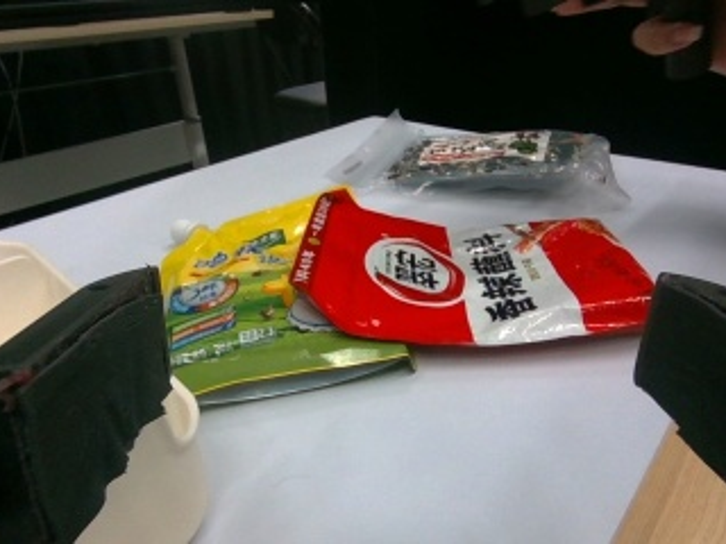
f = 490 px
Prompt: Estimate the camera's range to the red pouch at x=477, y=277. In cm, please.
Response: 30.9 centimetres

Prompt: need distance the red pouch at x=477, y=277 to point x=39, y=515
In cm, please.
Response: 27.7 centimetres

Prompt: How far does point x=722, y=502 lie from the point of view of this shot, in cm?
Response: 20.6 centimetres

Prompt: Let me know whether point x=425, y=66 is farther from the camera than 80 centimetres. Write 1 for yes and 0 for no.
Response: 1

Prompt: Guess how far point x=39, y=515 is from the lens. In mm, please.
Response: 56 millimetres

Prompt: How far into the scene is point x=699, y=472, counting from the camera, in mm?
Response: 220 millimetres

